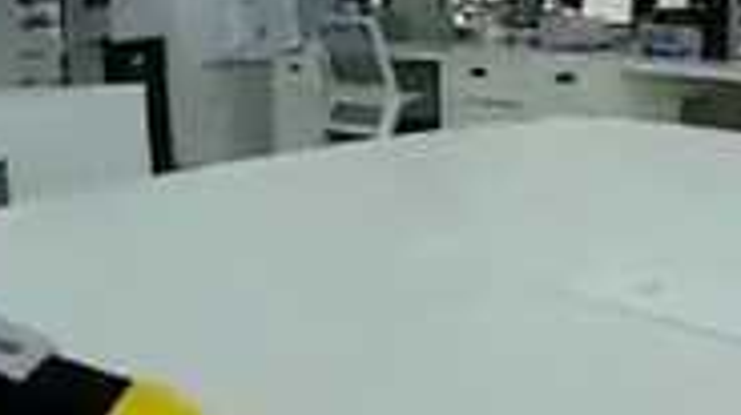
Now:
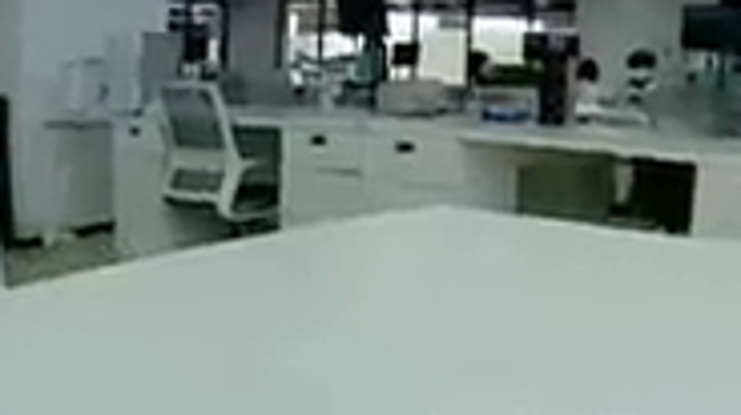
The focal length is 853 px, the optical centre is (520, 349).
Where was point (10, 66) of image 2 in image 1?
[166, 9]
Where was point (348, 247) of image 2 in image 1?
[494, 147]
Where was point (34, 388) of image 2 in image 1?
[151, 255]
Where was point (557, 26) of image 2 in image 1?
out of view
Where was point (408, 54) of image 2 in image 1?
out of view
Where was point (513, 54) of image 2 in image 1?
out of view
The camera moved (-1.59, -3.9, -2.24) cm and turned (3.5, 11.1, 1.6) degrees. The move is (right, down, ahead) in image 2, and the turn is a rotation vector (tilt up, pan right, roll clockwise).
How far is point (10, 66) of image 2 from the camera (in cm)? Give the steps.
In image 1: (166, 9)
Lens distortion: too large to triangulate
Depth ~ 382.8 cm
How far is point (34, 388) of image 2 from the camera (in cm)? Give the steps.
In image 1: (151, 255)
Lens distortion: too large to triangulate
Depth ~ 39.6 cm
